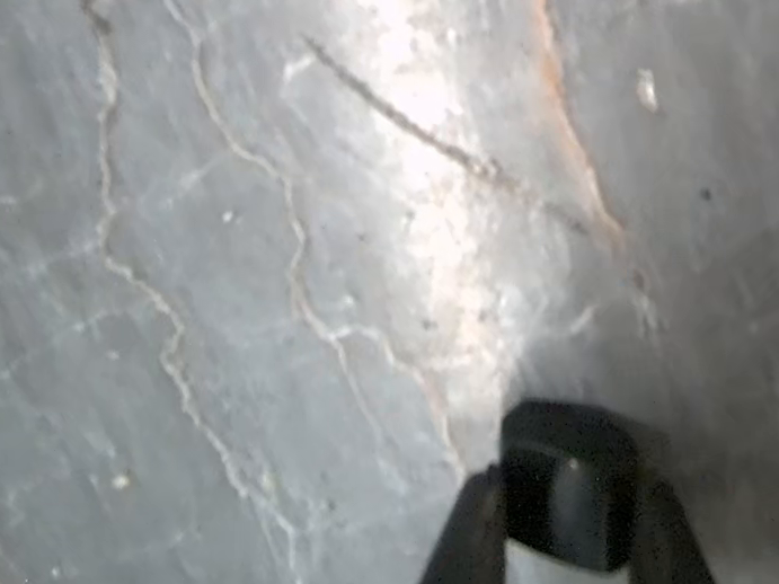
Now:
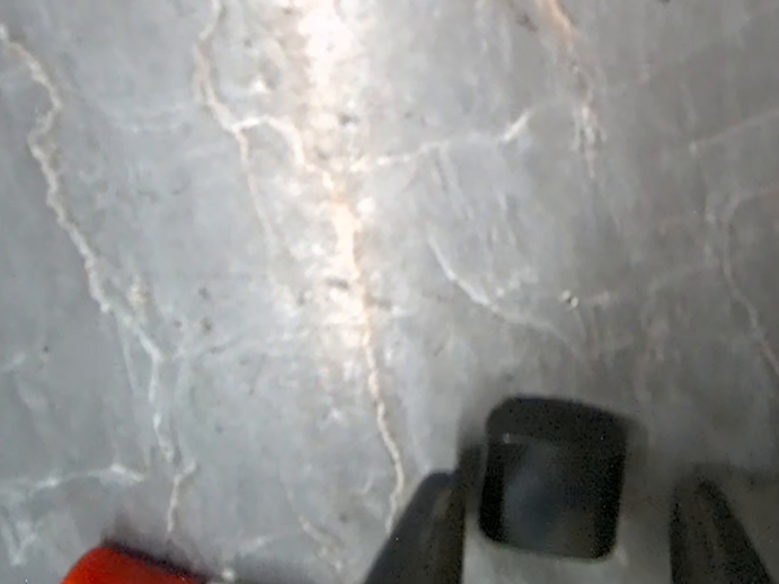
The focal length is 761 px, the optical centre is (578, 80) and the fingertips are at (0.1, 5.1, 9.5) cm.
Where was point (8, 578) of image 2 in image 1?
out of view
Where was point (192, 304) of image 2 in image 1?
[315, 487]
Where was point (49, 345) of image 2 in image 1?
[200, 525]
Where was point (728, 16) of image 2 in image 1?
[772, 206]
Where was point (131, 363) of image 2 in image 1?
[270, 538]
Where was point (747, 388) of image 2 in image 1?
out of view
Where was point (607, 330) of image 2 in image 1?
[694, 495]
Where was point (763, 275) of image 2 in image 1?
out of view
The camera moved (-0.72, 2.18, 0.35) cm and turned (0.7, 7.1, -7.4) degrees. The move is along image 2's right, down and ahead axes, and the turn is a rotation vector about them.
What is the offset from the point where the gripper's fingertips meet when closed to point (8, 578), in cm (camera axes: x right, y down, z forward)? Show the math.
In image 1: out of view, so can't triangulate
Depth: about 11.2 cm
Right of the camera: about -8.4 cm
Down from the camera: about 6.9 cm
From the fingertips = (right, down, depth) - fingertips = (-8.4, 6.9, 11.2) - (0.1, 5.1, 9.5) = (-8.5, 1.8, 1.7) cm
Would the fingertips close on that exact spot? no
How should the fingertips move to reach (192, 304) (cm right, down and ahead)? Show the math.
In image 1: (315, 487)
Lens distortion: small, but non-square pixels can throw off triangulation
Depth: about 9.6 cm
Right of the camera = (x - centre x) * depth / focal length = (192 - 578) * 9.6 / 761 = -4.9 cm
Down from the camera = (y - centre y) * depth / focal length = (304 - 80) * 9.6 / 761 = 2.8 cm
From the fingertips = (right, down, depth) - fingertips = (-4.9, 2.8, 9.6) - (0.1, 5.1, 9.5) = (-5.0, -2.3, 0.1) cm
Would the fingertips close on that exact spot? no
